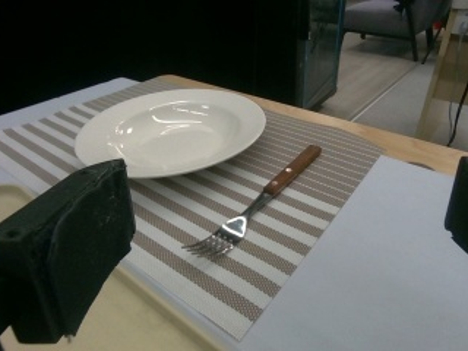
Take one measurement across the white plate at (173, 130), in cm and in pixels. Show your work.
Physical span ≈ 20.9 cm
Edges: (74, 146), (266, 119)
Apparent span = √((266 - 74)² + (146 - 119)²) = 194 px
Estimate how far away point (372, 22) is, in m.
2.95
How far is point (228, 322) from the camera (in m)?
0.21
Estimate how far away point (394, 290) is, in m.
0.23
